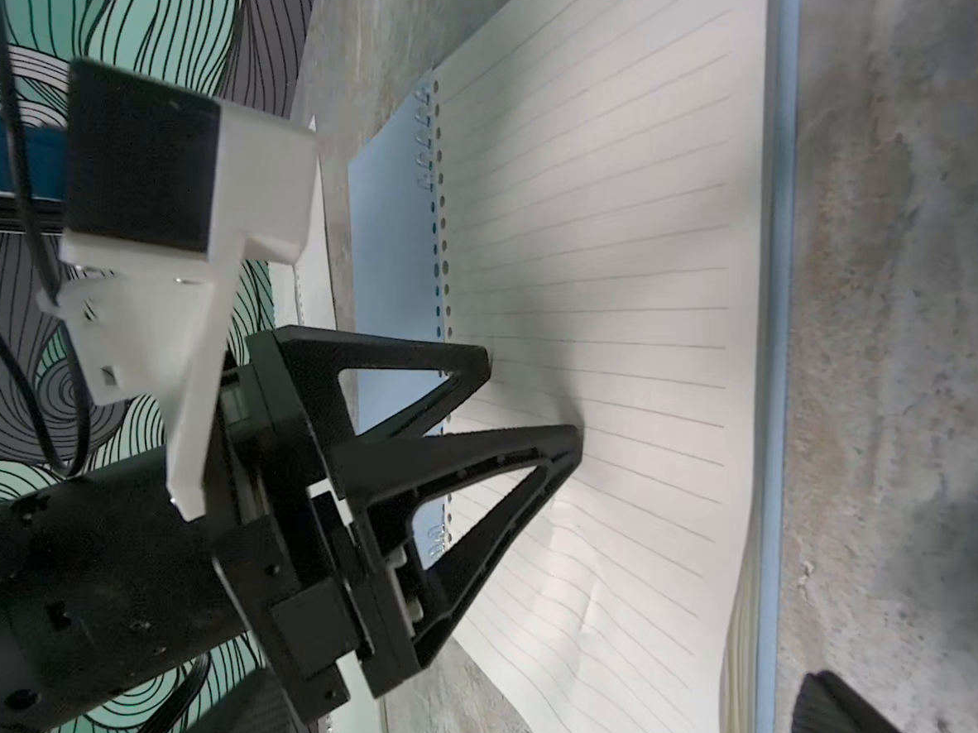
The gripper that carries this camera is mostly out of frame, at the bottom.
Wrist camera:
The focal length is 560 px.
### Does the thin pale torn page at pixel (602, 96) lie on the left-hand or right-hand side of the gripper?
Right.

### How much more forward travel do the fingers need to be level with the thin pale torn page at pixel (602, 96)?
12.3cm.

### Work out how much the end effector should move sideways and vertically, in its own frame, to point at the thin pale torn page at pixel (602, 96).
Right 2.2cm and up 8.6cm.

